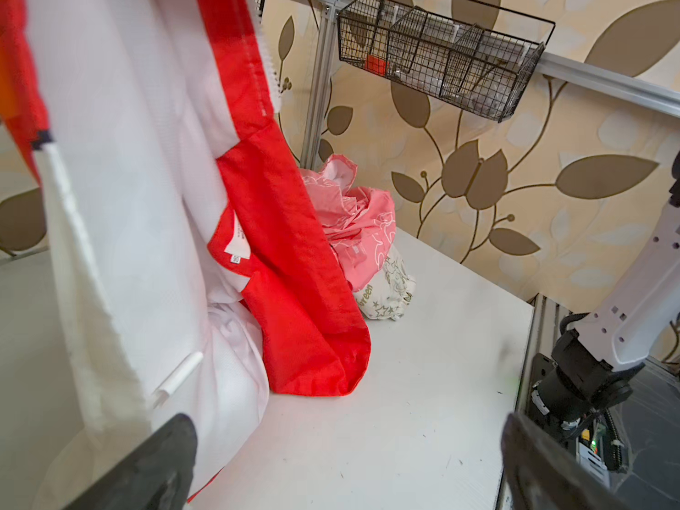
What is the depth value of the surface at (426, 50)? Use cm. Reply in plain English.
Answer: Seen from the camera, the surface at (426, 50) lies at a depth of 59.8 centimetres.
Pick the farther one: the surface at (640, 473) or the surface at (526, 205). Reply in plain English.
Answer: Depth comparison of the surface at (640, 473) and the surface at (526, 205): the farther is the surface at (526, 205).
What is the direct line distance between the surface at (640, 473) and the surface at (526, 205)? Use cm. Reply in plain English.
Answer: As the crow flies, the surface at (640, 473) to the surface at (526, 205) is 46.5 centimetres.
Is the surface at (279, 432) more distant from the camera than 60 centimetres? (yes/no)
Answer: no
Is distance camera to the surface at (302, 193) smaller than 16 centimetres? (yes/no)
Answer: no
